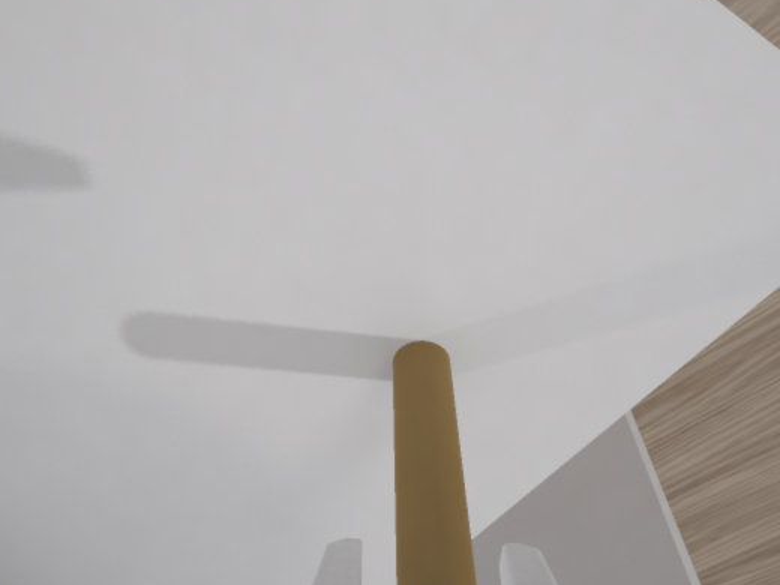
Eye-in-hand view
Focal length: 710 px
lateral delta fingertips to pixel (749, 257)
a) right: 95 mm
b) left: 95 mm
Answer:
a
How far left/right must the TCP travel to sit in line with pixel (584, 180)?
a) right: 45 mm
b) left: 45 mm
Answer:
a
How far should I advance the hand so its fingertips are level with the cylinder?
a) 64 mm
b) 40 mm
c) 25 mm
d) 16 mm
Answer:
b
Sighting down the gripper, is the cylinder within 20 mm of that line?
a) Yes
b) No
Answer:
b
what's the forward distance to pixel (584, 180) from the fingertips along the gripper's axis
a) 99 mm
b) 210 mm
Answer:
a
